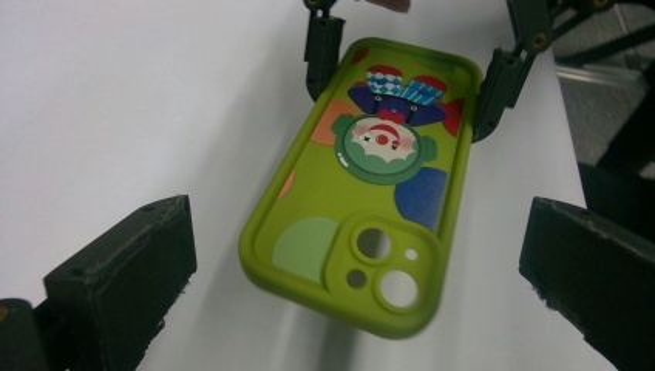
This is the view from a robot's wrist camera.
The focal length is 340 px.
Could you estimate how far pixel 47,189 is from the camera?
199mm
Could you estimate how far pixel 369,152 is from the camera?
147mm
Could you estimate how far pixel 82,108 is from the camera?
231mm
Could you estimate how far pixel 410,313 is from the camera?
110mm
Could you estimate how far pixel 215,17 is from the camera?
287mm
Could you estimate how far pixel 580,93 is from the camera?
1208mm
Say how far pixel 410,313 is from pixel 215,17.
285mm
